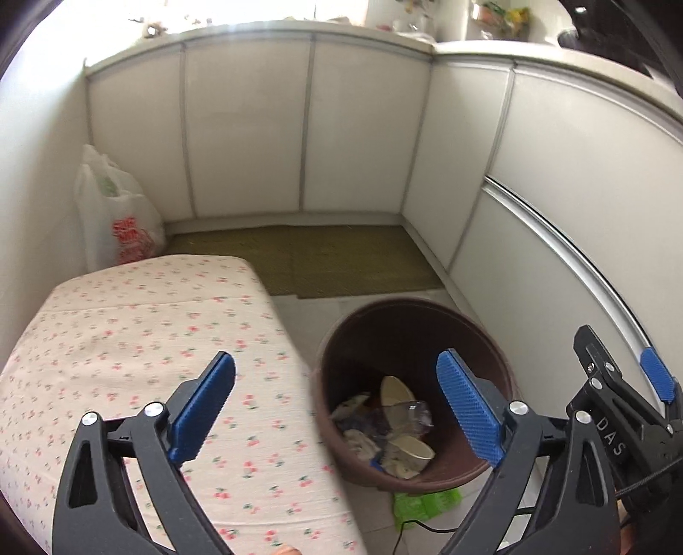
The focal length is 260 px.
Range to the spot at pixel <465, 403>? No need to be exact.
8 centimetres.
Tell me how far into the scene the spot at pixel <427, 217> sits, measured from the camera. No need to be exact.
84 centimetres.
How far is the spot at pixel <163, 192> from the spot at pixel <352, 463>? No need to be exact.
97 centimetres.
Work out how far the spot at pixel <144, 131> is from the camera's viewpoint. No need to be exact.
58 centimetres.
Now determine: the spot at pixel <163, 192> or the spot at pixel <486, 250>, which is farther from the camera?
The spot at pixel <163, 192>.
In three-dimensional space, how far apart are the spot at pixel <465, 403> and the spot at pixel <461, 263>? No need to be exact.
68 centimetres.
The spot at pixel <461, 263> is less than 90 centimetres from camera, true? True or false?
True.
